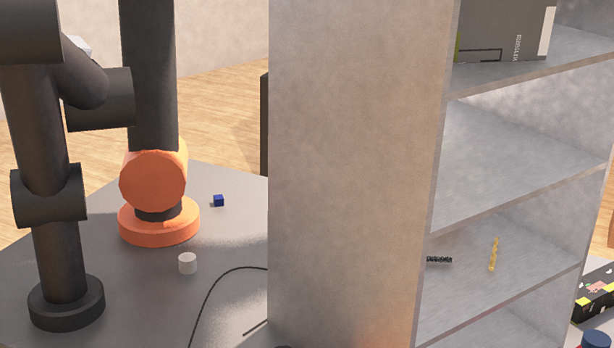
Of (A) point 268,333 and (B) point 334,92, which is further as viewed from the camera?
(A) point 268,333

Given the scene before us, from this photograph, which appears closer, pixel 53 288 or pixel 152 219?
pixel 53 288

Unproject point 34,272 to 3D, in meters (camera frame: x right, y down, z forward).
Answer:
(-0.427, 0.155, 1.050)

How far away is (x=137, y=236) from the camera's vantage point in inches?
43.77

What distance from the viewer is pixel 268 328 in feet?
3.113

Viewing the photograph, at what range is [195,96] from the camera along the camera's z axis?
3767 mm

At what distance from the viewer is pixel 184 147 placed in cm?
116.2

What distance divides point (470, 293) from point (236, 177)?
0.675m

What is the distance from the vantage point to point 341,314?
2.588 feet

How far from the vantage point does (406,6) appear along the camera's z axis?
0.579 metres

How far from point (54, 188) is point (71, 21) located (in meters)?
2.880

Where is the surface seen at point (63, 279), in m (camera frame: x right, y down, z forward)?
(-0.331, 0.143, 0.911)

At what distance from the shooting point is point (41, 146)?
0.791 meters

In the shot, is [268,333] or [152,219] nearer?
[268,333]

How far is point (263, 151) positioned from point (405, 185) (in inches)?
83.38

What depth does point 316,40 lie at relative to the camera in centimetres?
69.8

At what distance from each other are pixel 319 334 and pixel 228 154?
7.578ft
